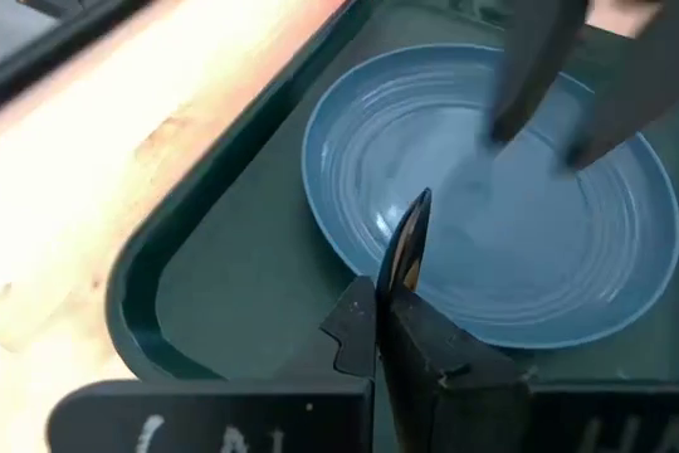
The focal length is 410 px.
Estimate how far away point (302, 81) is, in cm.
36.1
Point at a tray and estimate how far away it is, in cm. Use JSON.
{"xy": [230, 276], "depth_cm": 27.3}
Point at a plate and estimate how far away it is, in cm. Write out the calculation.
Pixel: (552, 247)
Edges: (321, 99), (666, 283)
Apparent size = sqrt((666 - 321)^2 + (283 - 99)^2) = 391 px
Physical size ≈ 26.5 cm
Distance = focal length * physical size / apparent size = 410 * 26.5 / 391 = 27.8 cm
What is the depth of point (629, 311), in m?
0.250
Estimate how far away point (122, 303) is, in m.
0.248
